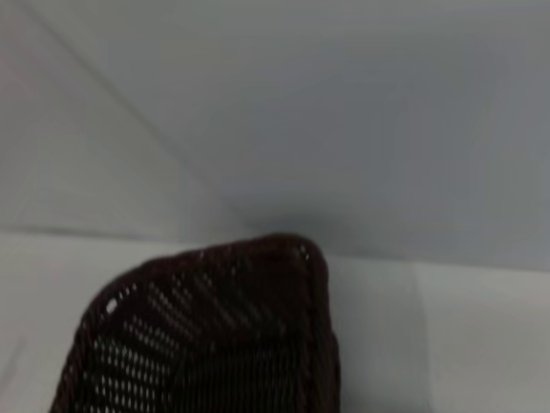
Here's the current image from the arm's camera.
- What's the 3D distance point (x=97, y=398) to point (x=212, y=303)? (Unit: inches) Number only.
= 4.6
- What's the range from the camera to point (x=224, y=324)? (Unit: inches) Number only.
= 20.2
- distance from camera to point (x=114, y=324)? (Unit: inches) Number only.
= 19.5
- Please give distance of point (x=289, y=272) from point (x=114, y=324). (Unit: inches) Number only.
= 6.3
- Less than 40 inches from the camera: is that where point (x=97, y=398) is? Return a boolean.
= True
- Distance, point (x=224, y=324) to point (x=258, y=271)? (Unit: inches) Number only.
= 2.9
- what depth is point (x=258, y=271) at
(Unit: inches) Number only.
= 18.4
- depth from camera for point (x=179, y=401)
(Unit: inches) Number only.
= 20.0
